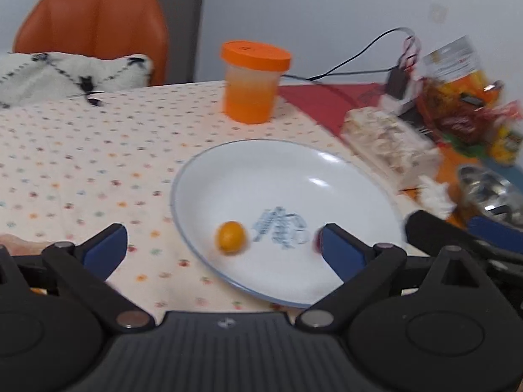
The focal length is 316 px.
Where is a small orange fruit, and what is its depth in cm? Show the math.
Location: (230, 238)
Opposite edges: (215, 238), (246, 238)
Span in pixels = 246 - 215 = 31 px
True span ~ 2.5 cm
Distance from the camera = focal length * true span / span in pixels = 316 * 2.5 / 31 = 25.5 cm
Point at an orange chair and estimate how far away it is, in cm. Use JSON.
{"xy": [93, 31], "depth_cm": 83.8}
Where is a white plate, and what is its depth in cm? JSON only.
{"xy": [292, 175], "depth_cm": 33.5}
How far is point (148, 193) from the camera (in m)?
0.305
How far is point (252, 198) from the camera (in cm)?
30.9
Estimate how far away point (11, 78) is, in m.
0.675
